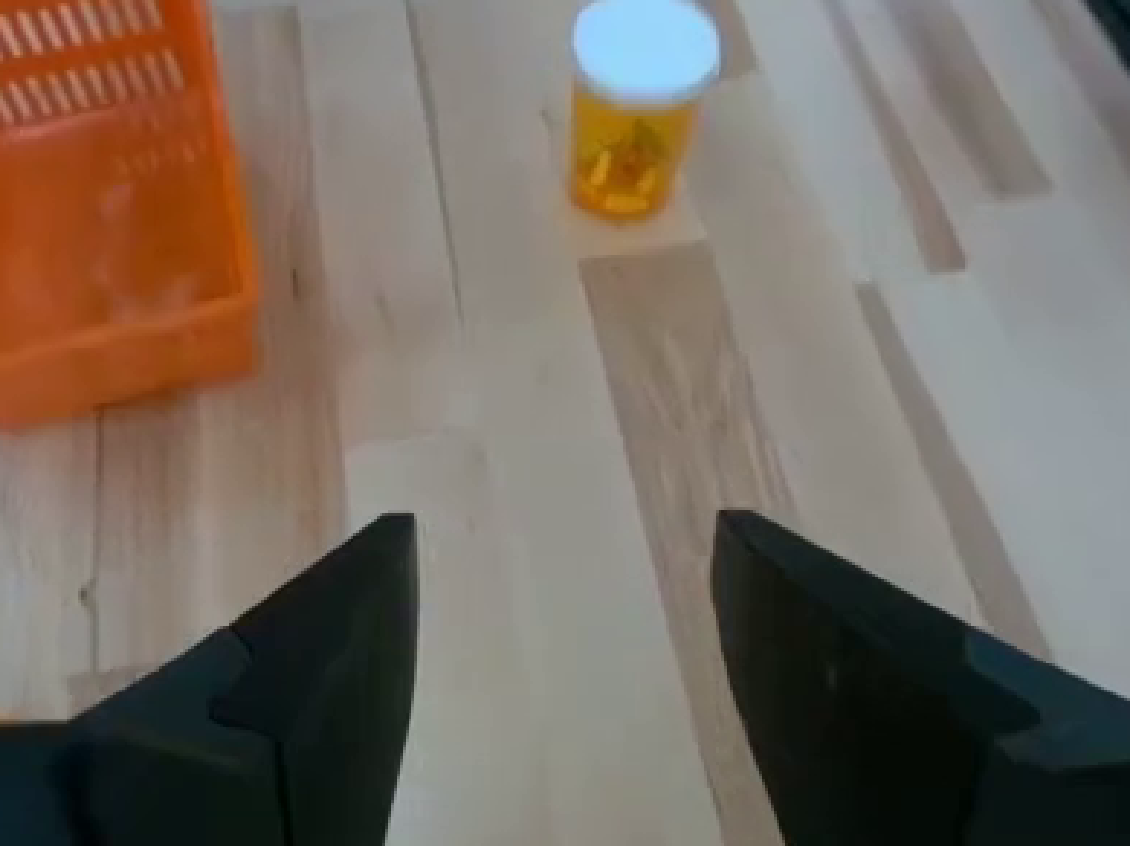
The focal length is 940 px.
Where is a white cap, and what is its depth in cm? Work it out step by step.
Pixel: (647, 44)
Edge pixels: (575, 46), (720, 46)
Apparent size = 720 - 575 = 145 px
Real size ≈ 4.4 cm
Distance = focal length * real size / apparent size = 940 * 4.4 / 145 = 28.5 cm
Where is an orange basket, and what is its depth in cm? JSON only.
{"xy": [50, 276], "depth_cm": 32.3}
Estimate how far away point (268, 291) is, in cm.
32.1
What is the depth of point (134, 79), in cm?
34.7
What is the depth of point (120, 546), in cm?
28.0
